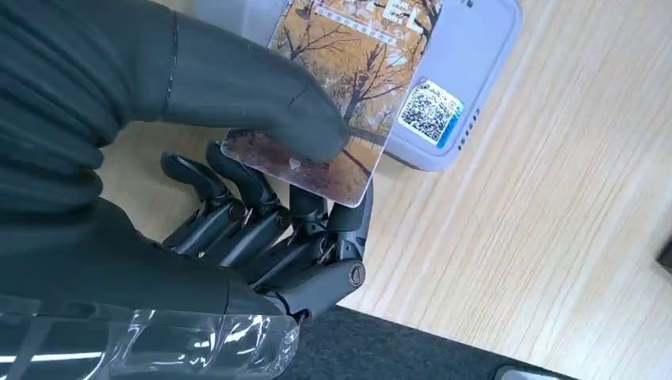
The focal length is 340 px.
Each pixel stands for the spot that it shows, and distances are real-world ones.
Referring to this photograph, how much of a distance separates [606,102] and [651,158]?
0.056m

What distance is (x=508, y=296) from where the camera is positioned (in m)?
0.212

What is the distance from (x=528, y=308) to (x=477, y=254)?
0.199 ft

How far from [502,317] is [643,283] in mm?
116

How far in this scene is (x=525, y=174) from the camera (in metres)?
0.193

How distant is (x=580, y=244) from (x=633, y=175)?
5.4 cm

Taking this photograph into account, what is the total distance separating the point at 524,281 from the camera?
21.2 centimetres

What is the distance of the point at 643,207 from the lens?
22.4 cm

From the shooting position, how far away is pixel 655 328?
0.255 meters

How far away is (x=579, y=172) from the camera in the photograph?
204 millimetres

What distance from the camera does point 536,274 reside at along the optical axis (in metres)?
0.214

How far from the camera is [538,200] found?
200mm

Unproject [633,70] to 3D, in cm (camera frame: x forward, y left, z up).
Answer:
(19.5, -17.1, 7.1)

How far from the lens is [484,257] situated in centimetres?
20.0

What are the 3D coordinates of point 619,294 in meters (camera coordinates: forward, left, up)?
(0.237, -0.198, -0.071)

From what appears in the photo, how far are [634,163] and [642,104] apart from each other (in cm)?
3.6

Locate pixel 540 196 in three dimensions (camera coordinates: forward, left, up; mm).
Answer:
(200, -120, -2)

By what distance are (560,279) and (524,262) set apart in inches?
1.40
